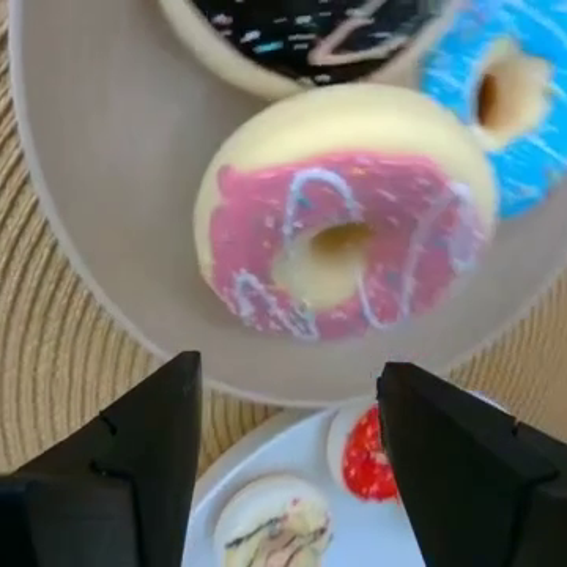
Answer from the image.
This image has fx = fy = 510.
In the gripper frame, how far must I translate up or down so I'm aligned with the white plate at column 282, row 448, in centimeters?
down by 6.7

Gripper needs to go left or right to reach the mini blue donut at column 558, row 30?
right

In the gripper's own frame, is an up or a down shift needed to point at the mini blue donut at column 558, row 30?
up

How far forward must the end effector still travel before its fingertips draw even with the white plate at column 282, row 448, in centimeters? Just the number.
6.4

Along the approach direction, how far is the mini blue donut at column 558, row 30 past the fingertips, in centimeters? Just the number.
6.9

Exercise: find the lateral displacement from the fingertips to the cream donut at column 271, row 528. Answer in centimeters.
left by 0.2

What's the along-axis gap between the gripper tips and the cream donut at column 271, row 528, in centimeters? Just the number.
5.9

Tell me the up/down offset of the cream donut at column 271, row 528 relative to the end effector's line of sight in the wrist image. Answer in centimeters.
down by 10.1

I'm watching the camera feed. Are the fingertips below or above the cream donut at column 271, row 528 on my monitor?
above

